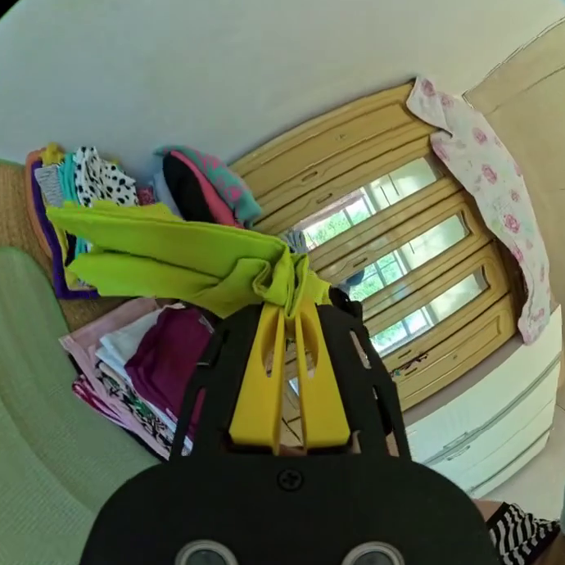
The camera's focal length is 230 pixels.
**Question:** i need the depth for pixel column 417, row 200
Reply in plain English.
**Answer:** Roughly 129 centimetres from the viewpoint.

**Question:** Estimate the camera's range to pixel column 85, row 329. Reply in plain English.
**Answer:** It's roughly 44 centimetres from the lens.

**Question:** distance from pixel column 350, row 142 to pixel column 485, row 334? Reply in plain English.
**Answer:** I get 175 centimetres.

**Question:** Determine whether pixel column 125, row 344 or pixel column 437, row 234 is closer to the camera. Reply in plain English.
**Answer:** It looks like pixel column 125, row 344 is nearer.

